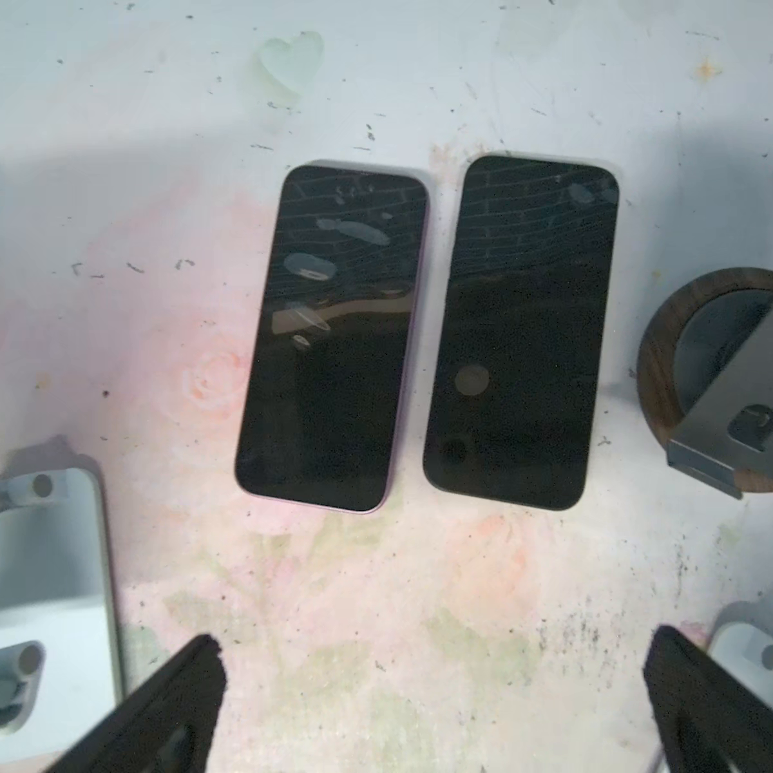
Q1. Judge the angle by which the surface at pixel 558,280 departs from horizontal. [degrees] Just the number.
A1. 3

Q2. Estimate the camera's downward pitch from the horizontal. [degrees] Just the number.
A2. 78

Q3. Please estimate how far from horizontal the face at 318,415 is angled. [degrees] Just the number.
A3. 1

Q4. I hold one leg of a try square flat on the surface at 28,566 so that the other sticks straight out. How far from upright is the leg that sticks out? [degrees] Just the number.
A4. 5

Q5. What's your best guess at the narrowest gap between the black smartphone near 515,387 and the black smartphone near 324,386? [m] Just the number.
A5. 0.014

